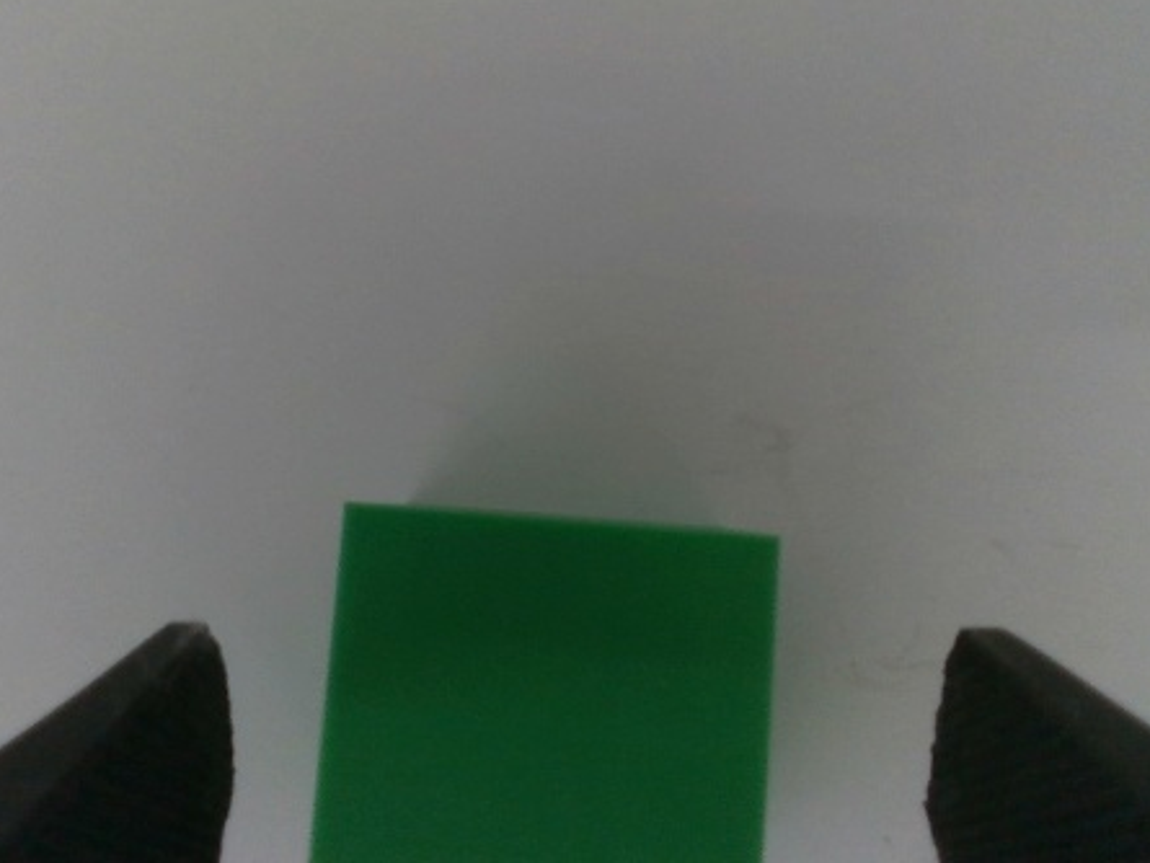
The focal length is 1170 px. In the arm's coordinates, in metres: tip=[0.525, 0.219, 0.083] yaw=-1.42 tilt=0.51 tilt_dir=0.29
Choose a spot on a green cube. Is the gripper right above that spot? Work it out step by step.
Green cube: pixel (554, 683)
Going straight down, the gripper lands at: (588, 686)
Error right in the picture ≈ -0.004 m
Error up in the picture ≈ 0.001 m
Picture right, in the arm's axes = (cos(yaw), sin(yaw)) = (cos(-1.42), sin(-1.42)) = (0.150, -0.989)
Picture up, in the arm's axes = (-sin(yaw), cos(yaw)) = (0.989, 0.150)
Move = error right * picture right + error up * picture up = -0.004 * (0.150, -0.989) + 0.001 * (0.989, 0.150) = (0.000, 0.004) m
Target = tip + move = (0.525, 0.219) + (0.000, 0.004) = (0.525, 0.223) m
Distance to move = sqrt(0.000^2 + 0.004^2) = 0.004 m
Lined up (within 0.02 m)? 0.004 < 0.02, so yes
